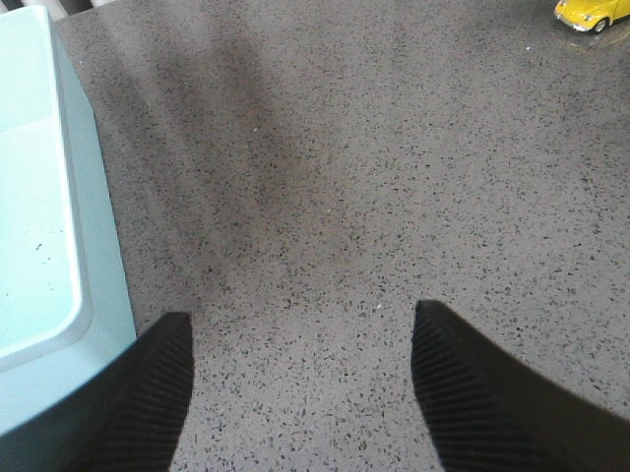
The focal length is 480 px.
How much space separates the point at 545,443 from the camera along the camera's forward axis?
64 mm

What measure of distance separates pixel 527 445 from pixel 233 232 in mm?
310

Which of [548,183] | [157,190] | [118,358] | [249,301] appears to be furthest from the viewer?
[157,190]

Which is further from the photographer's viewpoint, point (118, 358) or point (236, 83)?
point (236, 83)

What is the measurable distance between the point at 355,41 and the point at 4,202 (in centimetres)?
35.2

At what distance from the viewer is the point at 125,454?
0.253ft

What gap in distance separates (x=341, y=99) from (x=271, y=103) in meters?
0.065

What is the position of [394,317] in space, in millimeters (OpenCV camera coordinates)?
(50, 66, 309)

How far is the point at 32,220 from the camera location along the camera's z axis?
1.277 feet

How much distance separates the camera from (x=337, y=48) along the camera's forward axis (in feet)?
1.595

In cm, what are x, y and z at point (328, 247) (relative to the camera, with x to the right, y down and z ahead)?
(0.9, 2.4, 34.6)

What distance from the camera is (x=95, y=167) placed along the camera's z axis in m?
0.374

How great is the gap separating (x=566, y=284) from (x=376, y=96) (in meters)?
0.224

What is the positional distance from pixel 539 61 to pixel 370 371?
13.11 inches

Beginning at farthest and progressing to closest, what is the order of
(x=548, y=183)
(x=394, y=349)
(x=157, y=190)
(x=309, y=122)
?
(x=309, y=122) → (x=157, y=190) → (x=548, y=183) → (x=394, y=349)

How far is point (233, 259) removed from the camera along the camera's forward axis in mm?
349

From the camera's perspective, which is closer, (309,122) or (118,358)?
(118,358)

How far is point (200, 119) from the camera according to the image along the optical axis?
445 millimetres

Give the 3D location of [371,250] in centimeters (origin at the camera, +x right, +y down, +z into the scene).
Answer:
(4.0, 2.5, 34.1)

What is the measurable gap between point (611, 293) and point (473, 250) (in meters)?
0.085

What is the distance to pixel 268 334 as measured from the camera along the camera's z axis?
311mm

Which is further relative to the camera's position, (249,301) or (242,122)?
(242,122)

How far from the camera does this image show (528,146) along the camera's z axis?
1.266ft
